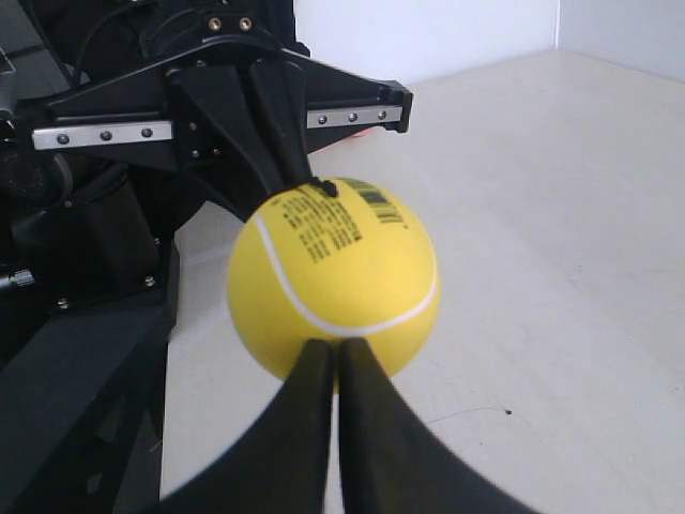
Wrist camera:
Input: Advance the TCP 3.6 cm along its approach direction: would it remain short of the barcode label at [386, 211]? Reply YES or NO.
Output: NO
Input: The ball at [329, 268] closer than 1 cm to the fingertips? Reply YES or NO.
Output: NO
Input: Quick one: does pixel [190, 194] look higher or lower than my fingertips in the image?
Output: Higher
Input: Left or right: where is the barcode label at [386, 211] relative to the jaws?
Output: Right
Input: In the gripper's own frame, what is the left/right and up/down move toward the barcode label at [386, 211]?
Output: 1.2 cm right; 3.1 cm up
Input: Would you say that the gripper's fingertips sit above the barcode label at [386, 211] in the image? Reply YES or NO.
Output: NO
